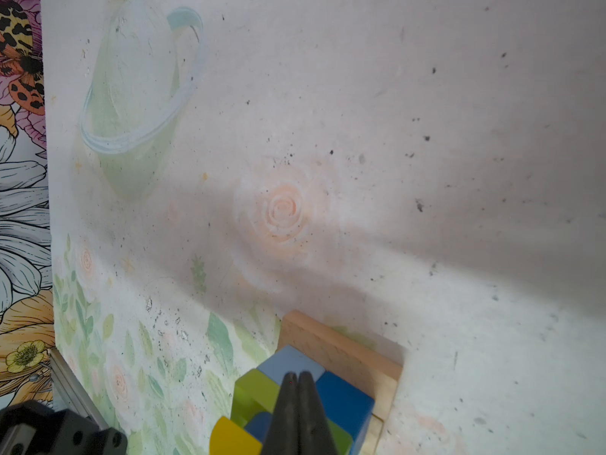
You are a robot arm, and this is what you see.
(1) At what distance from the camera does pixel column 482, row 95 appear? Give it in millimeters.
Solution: 117
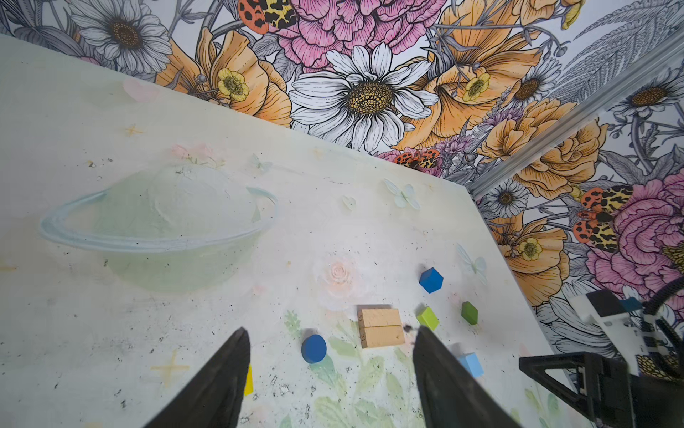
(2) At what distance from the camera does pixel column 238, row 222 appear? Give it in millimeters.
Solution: 371
